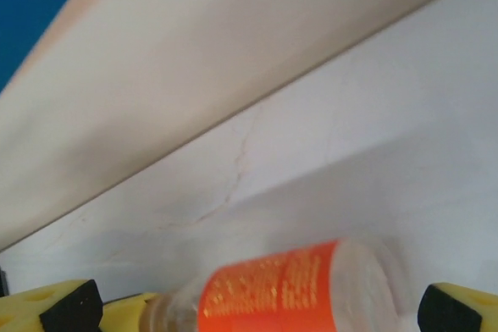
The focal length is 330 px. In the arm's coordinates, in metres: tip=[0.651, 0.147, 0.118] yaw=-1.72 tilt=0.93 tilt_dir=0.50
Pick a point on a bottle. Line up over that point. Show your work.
Bottle: at (313, 312)
Where the gripper would land: (325, 287)
Gap right in the image: about -0.005 m
Gap up in the image: about -0.010 m
Image right, in the arm's axes = (cos(yaw), sin(yaw)) = (cos(-1.72), sin(-1.72)) = (-0.149, -0.989)
Image up, in the arm's axes = (-sin(yaw), cos(yaw)) = (0.989, -0.149)
Move = gap right * image right + gap up * image up = -0.005 * (-0.149, -0.989) + (-0.010) * (0.989, -0.149) = (-0.009, 0.006) m
Target = tip + move = (0.651, 0.147) + (-0.009, 0.006) = (0.642, 0.153) m
Distance to move = sqrt((-0.009)^2 + 0.006^2) = 0.011 m
Already lined up (within 0.02 m)? 0.011 < 0.02, so yes
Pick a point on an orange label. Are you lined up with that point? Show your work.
Orange label: at (267, 326)
Where the gripper would land: (325, 287)
Gap right in the image: about -0.025 m
Gap up in the image: about -0.017 m
Image right, in the arm's axes = (cos(yaw), sin(yaw)) = (cos(-1.72), sin(-1.72)) = (-0.149, -0.989)
Image up, in the arm's axes = (-sin(yaw), cos(yaw)) = (0.989, -0.149)
Move = gap right * image right + gap up * image up = -0.025 * (-0.149, -0.989) + (-0.017) * (0.989, -0.149) = (-0.013, 0.027) m
Target = tip + move = (0.651, 0.147) + (-0.013, 0.027) = (0.638, 0.174) m
Distance to move = sqrt((-0.013)^2 + 0.027^2) = 0.030 m
Lined up (within 0.02 m)? 0.030 >= 0.02, so no
